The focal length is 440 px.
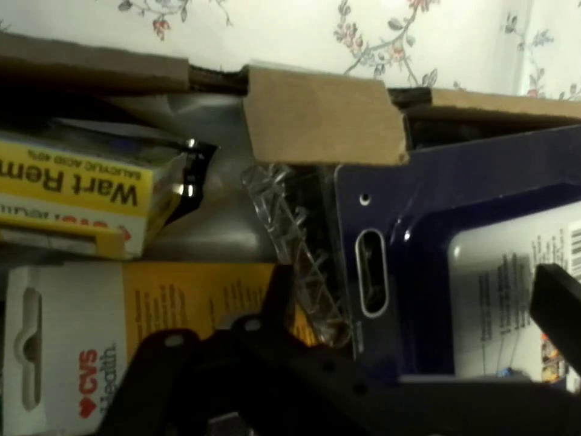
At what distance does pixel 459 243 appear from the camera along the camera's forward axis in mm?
147

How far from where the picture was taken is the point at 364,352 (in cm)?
15.8

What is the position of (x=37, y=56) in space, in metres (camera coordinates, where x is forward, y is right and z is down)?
(0.123, -0.066, -0.042)

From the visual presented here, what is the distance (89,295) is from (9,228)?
30 millimetres

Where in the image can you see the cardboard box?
(327, 114)

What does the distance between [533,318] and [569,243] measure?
3.5 cm

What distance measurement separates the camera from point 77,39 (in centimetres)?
21.5

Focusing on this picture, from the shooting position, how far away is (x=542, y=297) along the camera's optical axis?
143 millimetres

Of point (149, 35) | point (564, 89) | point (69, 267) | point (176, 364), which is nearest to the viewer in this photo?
point (176, 364)

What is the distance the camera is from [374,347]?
15.9cm

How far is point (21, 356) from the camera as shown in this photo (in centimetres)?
12.4

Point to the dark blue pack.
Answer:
(471, 260)

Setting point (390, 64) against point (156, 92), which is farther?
point (390, 64)

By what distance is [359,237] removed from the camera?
15.1 centimetres

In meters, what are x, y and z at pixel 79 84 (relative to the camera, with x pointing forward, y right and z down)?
(0.139, -0.063, -0.040)

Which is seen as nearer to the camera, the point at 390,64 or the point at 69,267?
the point at 69,267

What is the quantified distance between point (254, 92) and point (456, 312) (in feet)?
0.33

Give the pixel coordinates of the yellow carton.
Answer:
[138, 314]

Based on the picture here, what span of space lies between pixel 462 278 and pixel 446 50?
6.83 inches

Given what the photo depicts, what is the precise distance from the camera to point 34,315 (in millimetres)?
130
